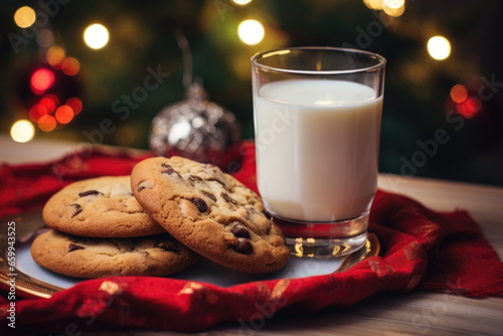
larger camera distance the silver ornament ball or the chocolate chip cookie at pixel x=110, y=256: The silver ornament ball.
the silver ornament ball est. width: 2.6 inches.
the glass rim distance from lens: 19.7 inches.
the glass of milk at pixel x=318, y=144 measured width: 2.6 inches.
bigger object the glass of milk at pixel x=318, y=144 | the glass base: The glass of milk.
